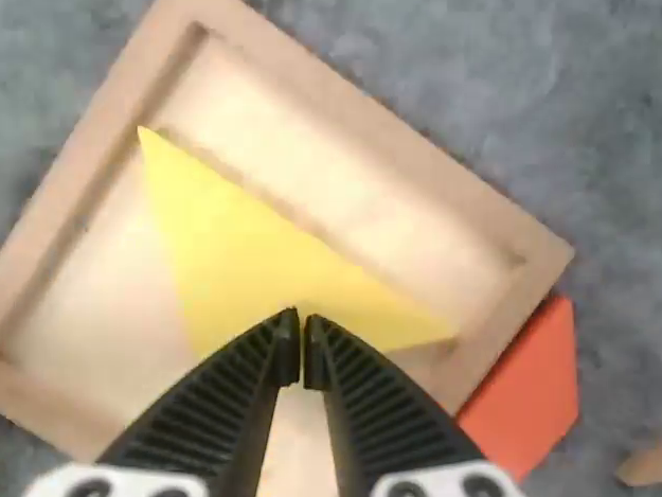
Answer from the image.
Of pixel (616, 401) and pixel (412, 454), the one sitting further away is pixel (616, 401).
The camera sees pixel (536, 89) at a depth of 13.3 centimetres.
The range from the camera to the yellow triangle at (255, 270) is 13.2 centimetres.
The camera sees pixel (523, 332) at a depth of 13.7 centimetres.
The camera is separated from pixel (458, 369) by 13.2 centimetres.
